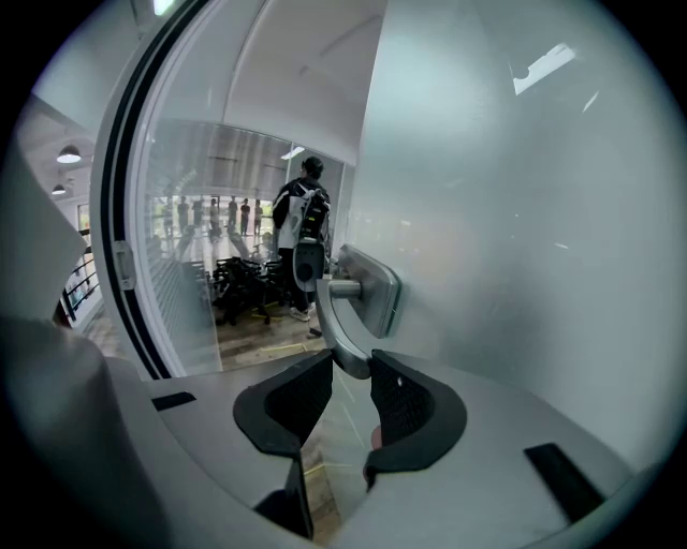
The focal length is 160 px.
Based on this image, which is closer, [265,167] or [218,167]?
[218,167]

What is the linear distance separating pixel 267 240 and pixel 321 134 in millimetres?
2111

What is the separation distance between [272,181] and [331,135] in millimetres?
1422

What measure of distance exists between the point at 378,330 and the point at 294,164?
118.98 inches

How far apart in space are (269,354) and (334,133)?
3.538m

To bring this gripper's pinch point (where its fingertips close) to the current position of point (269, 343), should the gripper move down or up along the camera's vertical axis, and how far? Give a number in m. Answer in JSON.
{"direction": "down", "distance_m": 0.564}

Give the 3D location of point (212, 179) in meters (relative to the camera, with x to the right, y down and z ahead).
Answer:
(-1.860, -1.281, 1.645)

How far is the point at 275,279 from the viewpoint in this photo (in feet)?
6.579

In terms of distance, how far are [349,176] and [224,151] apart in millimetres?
2311

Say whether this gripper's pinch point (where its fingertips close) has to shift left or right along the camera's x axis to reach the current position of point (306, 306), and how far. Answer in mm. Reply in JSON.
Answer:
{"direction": "left", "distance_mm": 459}

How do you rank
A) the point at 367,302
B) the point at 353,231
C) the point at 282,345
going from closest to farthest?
the point at 367,302 → the point at 353,231 → the point at 282,345

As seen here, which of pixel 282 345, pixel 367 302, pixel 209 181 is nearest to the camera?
pixel 367 302

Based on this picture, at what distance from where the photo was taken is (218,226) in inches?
75.28

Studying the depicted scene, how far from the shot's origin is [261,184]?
7.073ft

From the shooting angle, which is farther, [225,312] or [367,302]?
[225,312]

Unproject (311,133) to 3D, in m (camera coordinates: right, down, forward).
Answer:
(-0.619, -2.396, 2.236)

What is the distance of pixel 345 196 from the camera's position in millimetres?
3164

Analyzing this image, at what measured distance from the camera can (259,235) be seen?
2387mm

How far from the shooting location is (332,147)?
257.2cm

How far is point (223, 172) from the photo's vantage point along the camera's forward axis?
172.5cm

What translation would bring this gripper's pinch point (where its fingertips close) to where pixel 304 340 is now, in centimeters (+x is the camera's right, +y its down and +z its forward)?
(-39.4, 57.1, 129.5)

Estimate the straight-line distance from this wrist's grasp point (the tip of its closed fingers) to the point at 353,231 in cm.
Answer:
18.6

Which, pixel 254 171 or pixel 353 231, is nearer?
pixel 353 231

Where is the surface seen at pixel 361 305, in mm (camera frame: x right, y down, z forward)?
(14, 34, 171)

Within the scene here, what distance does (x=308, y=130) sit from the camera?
2.175 metres

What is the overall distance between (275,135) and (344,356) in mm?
3054

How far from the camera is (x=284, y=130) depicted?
1.968 metres
